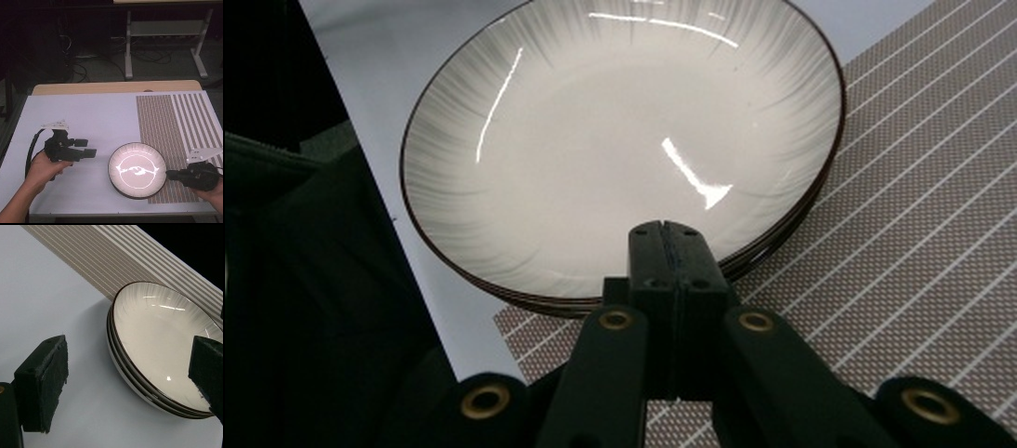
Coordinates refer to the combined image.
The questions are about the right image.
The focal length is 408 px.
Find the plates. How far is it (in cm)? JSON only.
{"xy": [618, 140], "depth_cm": 20.7}
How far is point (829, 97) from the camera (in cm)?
15.7
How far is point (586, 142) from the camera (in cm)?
20.9
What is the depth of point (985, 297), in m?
0.15
